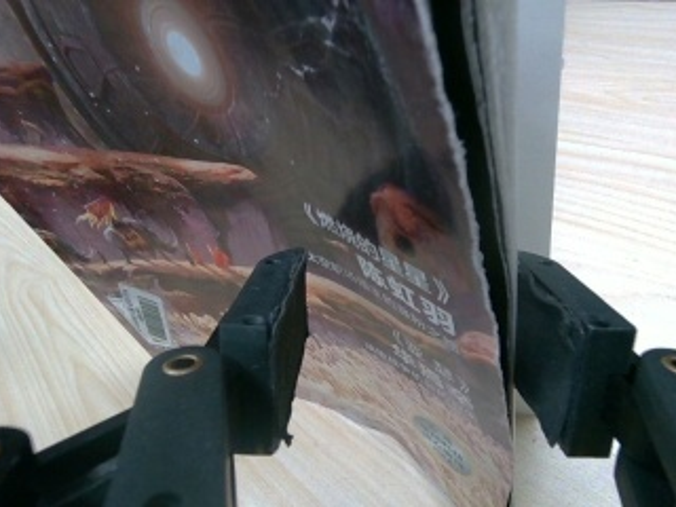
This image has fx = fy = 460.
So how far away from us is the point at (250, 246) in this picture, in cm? Approximately 13.0 centimeters.
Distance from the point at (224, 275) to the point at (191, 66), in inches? They're about 3.4 inches apart.
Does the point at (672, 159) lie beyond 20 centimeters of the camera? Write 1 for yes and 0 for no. 1
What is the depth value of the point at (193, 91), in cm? Maybe 9.2 centimeters.
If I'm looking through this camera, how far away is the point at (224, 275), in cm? 16.1 centimeters, roughly.
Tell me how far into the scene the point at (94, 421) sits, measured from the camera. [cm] Around 23.4 centimeters.
